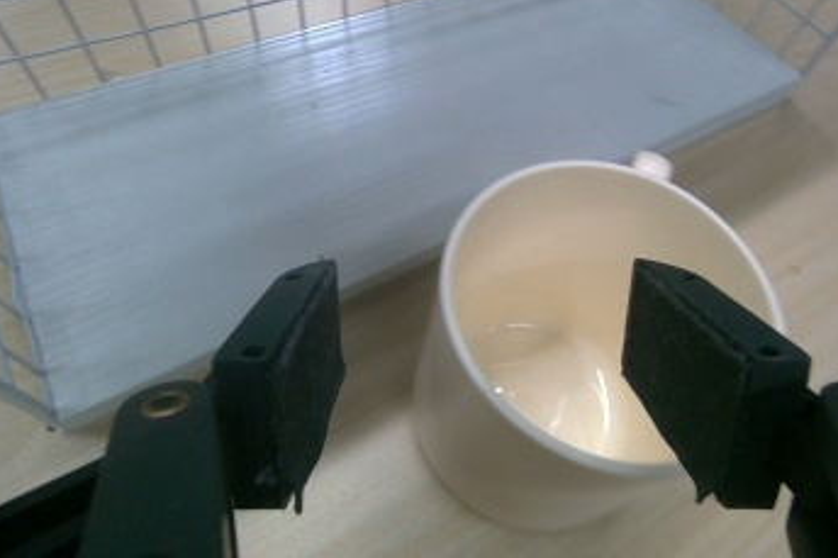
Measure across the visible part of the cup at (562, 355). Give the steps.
Real size ≈ 11.4 cm
Edge pixels: (463, 498), (678, 190)
Apparent size = sqrt((678 - 463)^2 + (498 - 190)^2) = 376 px
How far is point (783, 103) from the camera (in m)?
0.31
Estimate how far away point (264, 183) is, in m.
0.22
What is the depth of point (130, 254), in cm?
20.1
